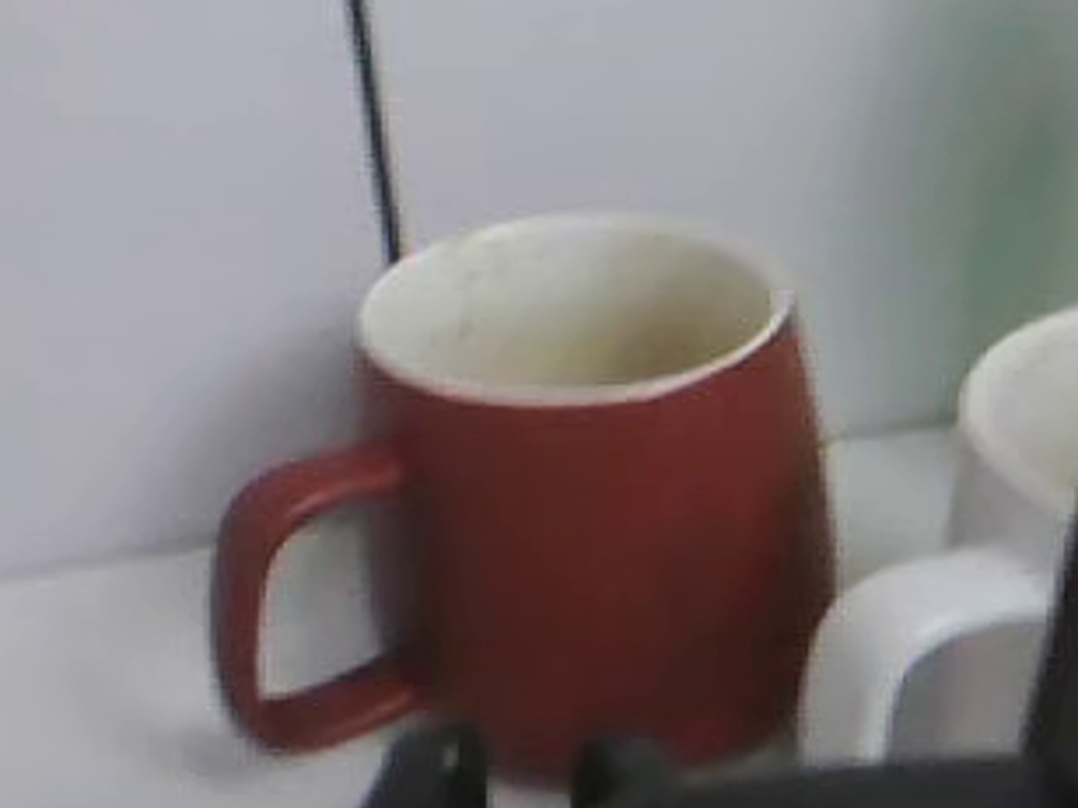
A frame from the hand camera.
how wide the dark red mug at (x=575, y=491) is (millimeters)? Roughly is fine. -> around 106 millimetres
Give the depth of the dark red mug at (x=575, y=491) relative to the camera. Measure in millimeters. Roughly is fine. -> around 280 millimetres
